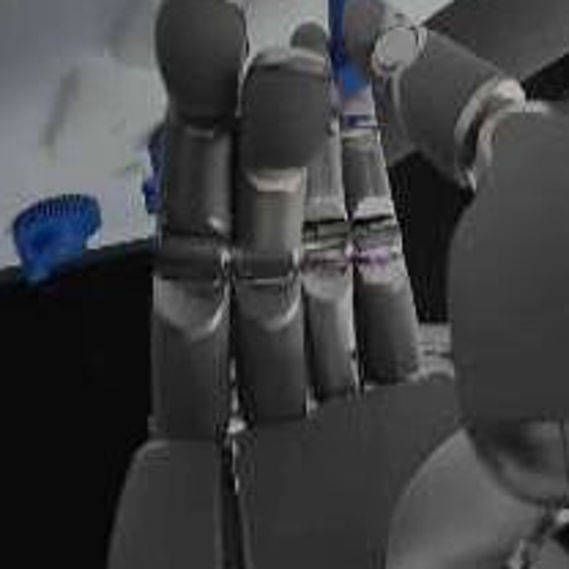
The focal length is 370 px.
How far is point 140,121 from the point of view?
0.183 metres

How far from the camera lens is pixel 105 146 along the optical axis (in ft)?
0.626

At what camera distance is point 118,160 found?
211 millimetres

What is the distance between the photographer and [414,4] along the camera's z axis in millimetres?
165

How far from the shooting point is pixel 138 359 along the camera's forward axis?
81.0cm
